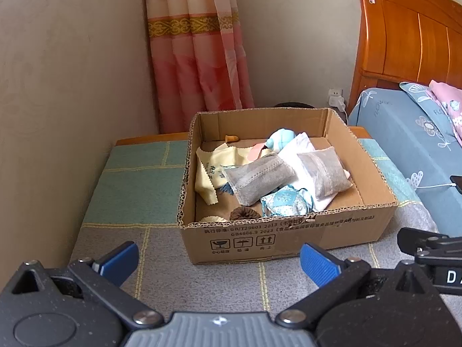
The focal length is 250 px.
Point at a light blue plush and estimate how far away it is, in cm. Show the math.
Position in the image: (281, 137)
Opposite edges: (269, 148), (289, 129)
Apparent size = √((289 − 269)² + (148 − 129)²) = 28 px
True size ≈ 4.5 cm
Distance = focal length × true size / apparent size = 250 × 4.5 / 28 = 40.2 cm
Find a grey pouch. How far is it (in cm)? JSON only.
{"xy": [251, 181], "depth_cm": 32.7}
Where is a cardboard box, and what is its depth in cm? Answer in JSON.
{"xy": [357, 217], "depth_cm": 23.9}
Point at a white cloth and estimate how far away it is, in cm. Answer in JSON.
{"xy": [301, 144], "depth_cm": 37.2}
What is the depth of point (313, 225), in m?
0.243
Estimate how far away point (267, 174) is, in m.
0.334
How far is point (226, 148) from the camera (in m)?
0.395
